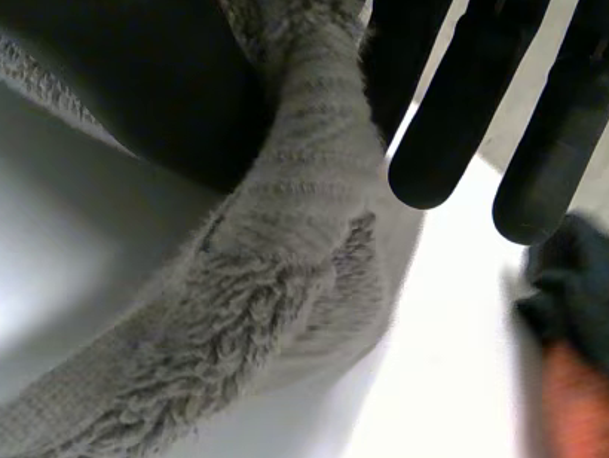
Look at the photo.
> If I'm looking through this camera, how far away is point (476, 185)?
a: 250 millimeters
b: 970 millimeters
c: 492 millimeters
d: 1913 millimeters
c
> Is point (410, 375) at a shallower depth than point (357, 420)?
a: Yes
b: No
b
> Could you estimate how far point (378, 372) is from the camera?
a: 26 millimeters
b: 117 millimeters
c: 56 millimeters
d: 247 millimeters
d
> distance from point (476, 185) to point (223, 446)?
a: 1665 millimeters
b: 1009 millimeters
c: 611 millimeters
d: 370 millimeters
d
> Which is nearest the camera out of point (223, 446) and point (571, 371)?
a: point (223, 446)
b: point (571, 371)
a
> What's the as-the-crow-flies distance from point (357, 420) to point (571, 371)?
a: 361 millimeters
b: 59 millimeters
c: 108 millimeters
d: 197 millimeters
c
> I'd like the distance from the camera to point (522, 420).
a: 180 millimeters
b: 283 millimeters
b
> Taking depth into account, what's the distance between point (378, 372) and point (522, 420)?
a: 91 millimeters
b: 170 millimeters
a
